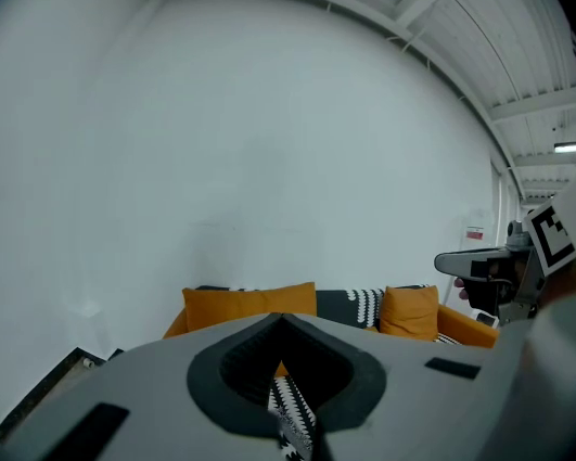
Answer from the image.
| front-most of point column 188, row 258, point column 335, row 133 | point column 188, row 258 |
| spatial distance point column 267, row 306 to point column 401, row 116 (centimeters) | 138 |
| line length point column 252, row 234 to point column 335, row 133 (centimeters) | 66 |
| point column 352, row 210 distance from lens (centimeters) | 81 |
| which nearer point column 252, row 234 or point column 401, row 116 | point column 252, row 234 |
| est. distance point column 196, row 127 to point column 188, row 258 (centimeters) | 59 |
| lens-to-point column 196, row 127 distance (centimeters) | 60 |
